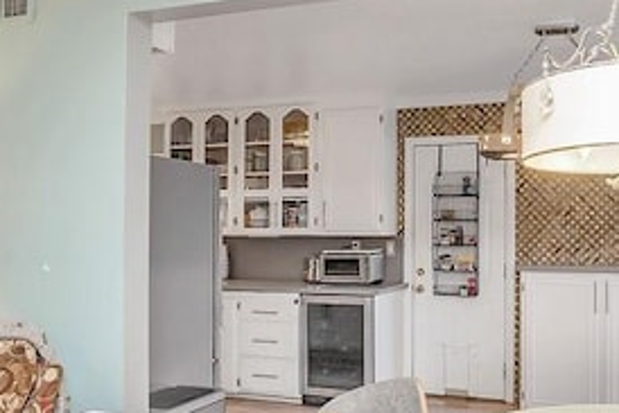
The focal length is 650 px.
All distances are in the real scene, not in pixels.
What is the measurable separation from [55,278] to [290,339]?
104 inches

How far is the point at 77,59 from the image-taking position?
253 cm

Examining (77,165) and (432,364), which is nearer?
(77,165)

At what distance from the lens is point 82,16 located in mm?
2522

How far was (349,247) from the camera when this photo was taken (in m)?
5.33

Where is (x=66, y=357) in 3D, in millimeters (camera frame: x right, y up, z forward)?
(-817, -541, 2474)

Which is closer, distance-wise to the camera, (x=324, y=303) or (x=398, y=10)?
(x=398, y=10)

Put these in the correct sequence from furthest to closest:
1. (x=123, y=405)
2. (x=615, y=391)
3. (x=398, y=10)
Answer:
(x=615, y=391) → (x=398, y=10) → (x=123, y=405)

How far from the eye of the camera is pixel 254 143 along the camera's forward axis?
5.56 m

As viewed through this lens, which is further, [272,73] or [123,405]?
[272,73]

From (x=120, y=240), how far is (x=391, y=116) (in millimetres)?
3159

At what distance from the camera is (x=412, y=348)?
5.05 metres

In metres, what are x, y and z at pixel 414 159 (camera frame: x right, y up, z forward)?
(0.85, 0.37, 5.12)

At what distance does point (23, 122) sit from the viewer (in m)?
2.64

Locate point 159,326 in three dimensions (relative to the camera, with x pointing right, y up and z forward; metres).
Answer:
(-0.58, -0.49, 2.79)

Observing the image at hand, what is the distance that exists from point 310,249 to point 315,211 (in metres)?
0.42

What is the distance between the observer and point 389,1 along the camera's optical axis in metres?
3.04

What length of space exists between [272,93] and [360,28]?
1.82 metres

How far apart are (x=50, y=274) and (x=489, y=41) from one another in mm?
2401

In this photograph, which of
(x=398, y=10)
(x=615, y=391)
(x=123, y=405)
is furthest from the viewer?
(x=615, y=391)

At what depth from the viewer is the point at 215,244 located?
3.06 m

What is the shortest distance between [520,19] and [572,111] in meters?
2.09

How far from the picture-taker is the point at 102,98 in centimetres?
246
